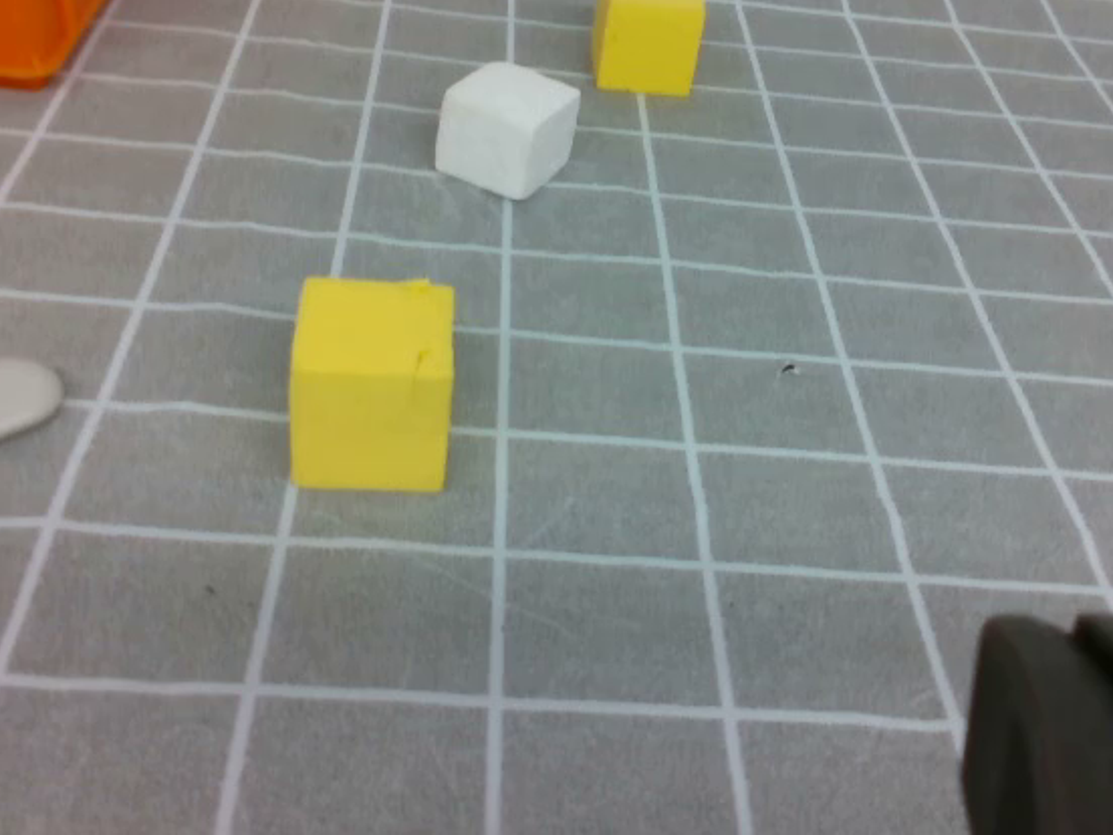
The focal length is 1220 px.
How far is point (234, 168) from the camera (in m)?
0.373
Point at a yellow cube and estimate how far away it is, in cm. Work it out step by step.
Location: (372, 370)
Endpoints: (369, 488), (374, 282)
Apparent size = √((374 - 369)² + (488 - 282)²) = 206 px
Real size ≈ 4.7 cm
Depth = focal length · real size / apparent size = 1220 · 4.7 / 206 = 27.8 cm
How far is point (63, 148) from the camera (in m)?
0.368
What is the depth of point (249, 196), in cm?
36.4
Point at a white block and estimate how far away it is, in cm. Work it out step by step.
Location: (507, 130)
Endpoints: (441, 104), (570, 152)
Apparent size = √((570 - 441)² + (152 - 104)²) = 138 px
Real size ≈ 4.5 cm
Depth = focal length · real size / apparent size = 1220 · 4.5 / 138 = 39.8 cm
